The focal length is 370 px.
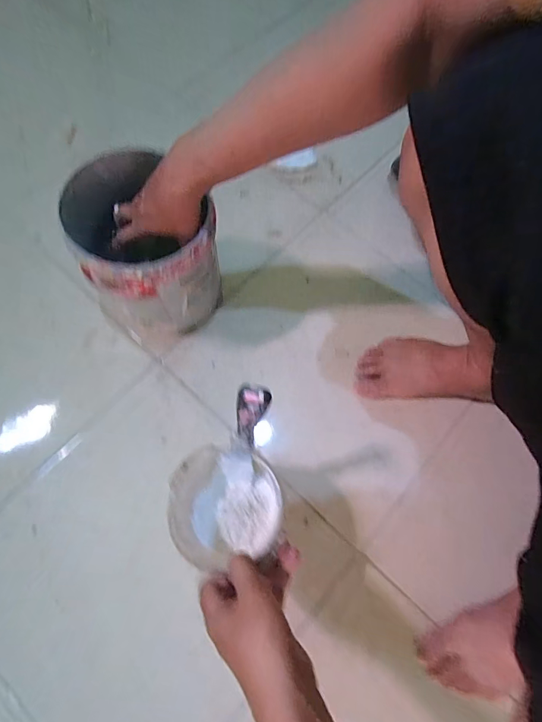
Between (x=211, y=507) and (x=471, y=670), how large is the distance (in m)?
0.375

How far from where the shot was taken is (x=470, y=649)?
46.3 centimetres

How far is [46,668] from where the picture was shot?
0.454 m

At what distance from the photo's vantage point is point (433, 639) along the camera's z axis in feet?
1.541

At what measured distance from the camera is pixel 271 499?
0.444 m

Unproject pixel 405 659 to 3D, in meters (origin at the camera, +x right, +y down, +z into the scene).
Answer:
(0.166, 0.370, 0.462)

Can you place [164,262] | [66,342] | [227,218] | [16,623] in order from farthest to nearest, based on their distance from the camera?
[227,218] → [66,342] → [16,623] → [164,262]

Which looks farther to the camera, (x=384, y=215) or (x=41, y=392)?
(x=384, y=215)

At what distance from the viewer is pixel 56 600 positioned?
1.587ft

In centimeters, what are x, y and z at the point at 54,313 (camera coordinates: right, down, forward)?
(-34.8, -7.7, 60.0)

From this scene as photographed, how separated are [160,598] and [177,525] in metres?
0.183

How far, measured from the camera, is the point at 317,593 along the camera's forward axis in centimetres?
48.0

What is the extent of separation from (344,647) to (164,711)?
0.231 m

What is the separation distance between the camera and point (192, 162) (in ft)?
1.214

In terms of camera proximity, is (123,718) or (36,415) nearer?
(123,718)

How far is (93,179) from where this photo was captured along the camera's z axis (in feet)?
1.534

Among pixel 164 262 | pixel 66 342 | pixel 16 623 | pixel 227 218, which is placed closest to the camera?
pixel 164 262

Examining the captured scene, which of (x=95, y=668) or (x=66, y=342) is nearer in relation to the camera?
(x=95, y=668)

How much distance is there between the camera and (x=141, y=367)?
1.894 ft

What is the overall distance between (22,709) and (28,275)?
59.4 cm

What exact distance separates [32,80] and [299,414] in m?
0.985

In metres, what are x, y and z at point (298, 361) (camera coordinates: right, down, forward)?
(0.043, 0.001, 0.598)

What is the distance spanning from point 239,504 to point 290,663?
0.568 feet
